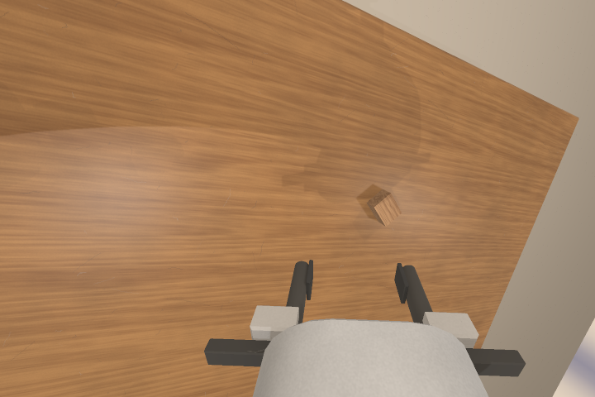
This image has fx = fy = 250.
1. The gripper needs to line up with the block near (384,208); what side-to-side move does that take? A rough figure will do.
4 cm right.
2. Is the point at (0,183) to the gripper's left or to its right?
Left.
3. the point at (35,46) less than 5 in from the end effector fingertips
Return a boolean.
False
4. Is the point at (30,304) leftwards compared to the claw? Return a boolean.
True
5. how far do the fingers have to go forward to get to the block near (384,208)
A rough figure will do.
12 cm.
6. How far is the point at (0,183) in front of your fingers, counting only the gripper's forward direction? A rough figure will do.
3 cm.
